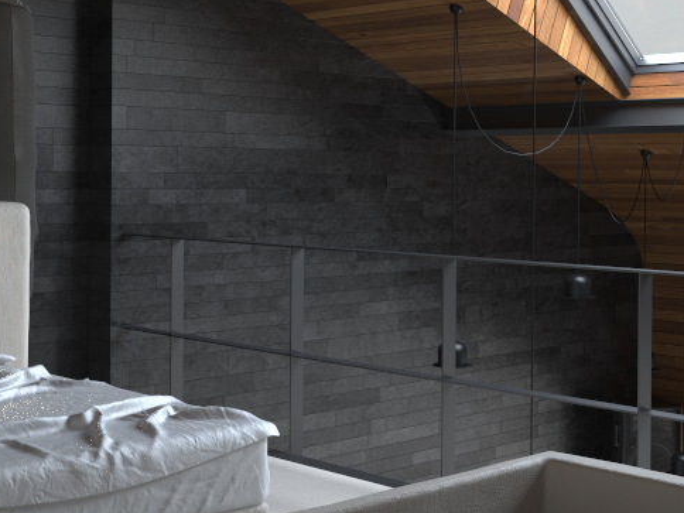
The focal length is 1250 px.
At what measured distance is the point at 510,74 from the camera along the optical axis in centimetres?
718

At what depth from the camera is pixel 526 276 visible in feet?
28.5

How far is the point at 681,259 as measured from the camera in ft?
30.5

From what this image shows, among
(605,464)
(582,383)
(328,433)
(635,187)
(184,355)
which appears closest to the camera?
(605,464)

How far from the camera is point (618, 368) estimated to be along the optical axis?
9.44 meters

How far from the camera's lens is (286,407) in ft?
24.1

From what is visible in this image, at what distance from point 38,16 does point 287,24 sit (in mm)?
1427

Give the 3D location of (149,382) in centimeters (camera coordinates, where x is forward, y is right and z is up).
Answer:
(674, -100, -65)

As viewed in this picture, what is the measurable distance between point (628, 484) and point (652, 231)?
6857 millimetres

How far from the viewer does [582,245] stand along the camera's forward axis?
9.09 metres

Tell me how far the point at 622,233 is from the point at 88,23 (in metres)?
4.54

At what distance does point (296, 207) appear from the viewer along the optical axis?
24.0 ft

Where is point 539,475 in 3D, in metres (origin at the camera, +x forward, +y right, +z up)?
(2.83, 0.45, -0.50)

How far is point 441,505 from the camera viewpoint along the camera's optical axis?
8.63 feet

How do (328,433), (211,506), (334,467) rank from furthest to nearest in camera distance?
(328,433), (334,467), (211,506)

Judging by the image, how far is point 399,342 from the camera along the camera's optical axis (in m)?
7.91

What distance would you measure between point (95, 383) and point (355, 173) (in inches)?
164

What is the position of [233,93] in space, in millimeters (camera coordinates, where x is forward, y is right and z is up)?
(6984, -592, 899)

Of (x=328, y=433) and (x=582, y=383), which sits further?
(x=582, y=383)

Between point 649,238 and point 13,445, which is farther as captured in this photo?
point 649,238

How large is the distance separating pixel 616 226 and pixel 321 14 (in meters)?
3.30

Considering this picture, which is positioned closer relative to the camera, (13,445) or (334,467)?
(13,445)

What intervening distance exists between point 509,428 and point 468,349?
28.4 inches
